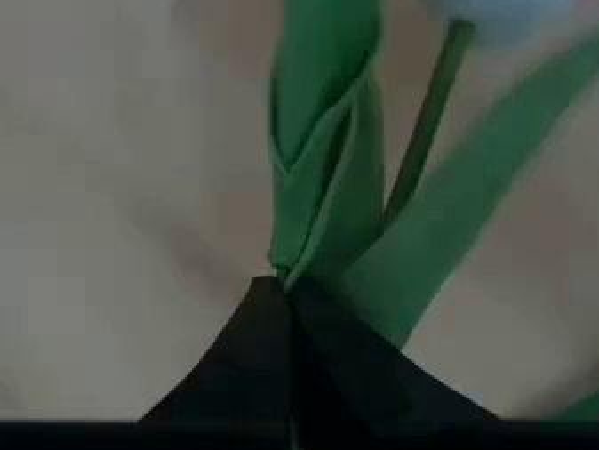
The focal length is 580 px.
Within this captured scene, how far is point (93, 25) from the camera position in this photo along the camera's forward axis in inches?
6.49

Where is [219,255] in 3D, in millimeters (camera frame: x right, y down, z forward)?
(-25, 9, 175)

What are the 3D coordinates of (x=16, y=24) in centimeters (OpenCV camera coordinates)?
(-8.7, -6.2, 16.6)

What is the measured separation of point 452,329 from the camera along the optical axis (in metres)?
0.175

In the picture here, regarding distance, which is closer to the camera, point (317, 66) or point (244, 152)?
point (317, 66)

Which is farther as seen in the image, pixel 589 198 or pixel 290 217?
pixel 589 198

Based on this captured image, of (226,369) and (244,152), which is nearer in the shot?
(226,369)

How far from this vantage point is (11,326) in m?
0.183

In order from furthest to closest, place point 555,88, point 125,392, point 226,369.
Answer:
point 125,392 > point 555,88 > point 226,369

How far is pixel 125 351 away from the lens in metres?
0.182

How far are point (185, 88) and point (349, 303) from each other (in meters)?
0.087

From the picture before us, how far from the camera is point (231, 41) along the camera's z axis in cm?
16.3

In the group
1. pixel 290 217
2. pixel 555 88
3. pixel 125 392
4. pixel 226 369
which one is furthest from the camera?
pixel 125 392

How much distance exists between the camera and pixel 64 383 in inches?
7.30

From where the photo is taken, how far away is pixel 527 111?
0.161 m

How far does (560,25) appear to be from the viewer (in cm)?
15.8

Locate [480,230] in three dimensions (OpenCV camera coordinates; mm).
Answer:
(47, 1, 159)

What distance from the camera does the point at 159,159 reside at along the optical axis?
0.560 ft

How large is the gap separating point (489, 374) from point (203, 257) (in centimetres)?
9.0

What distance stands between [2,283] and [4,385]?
36mm

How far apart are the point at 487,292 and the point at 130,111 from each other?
0.383 feet

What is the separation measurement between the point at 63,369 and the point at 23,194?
0.059m

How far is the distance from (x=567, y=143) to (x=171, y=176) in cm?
11.1
